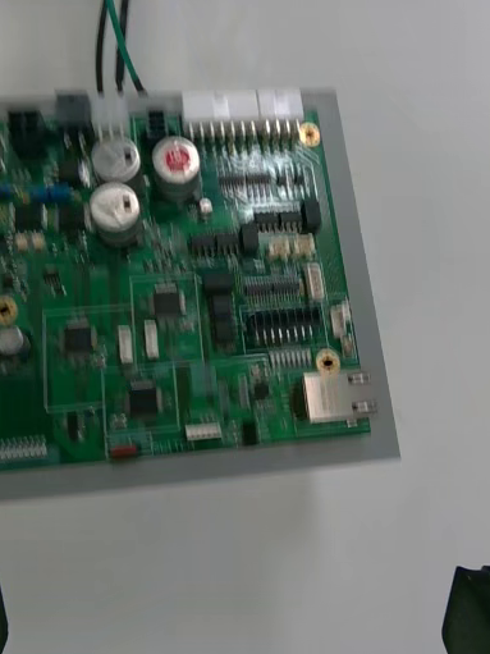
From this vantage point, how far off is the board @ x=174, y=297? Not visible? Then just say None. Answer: ~193 mm
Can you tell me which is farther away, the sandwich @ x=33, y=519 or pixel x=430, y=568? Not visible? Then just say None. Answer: None
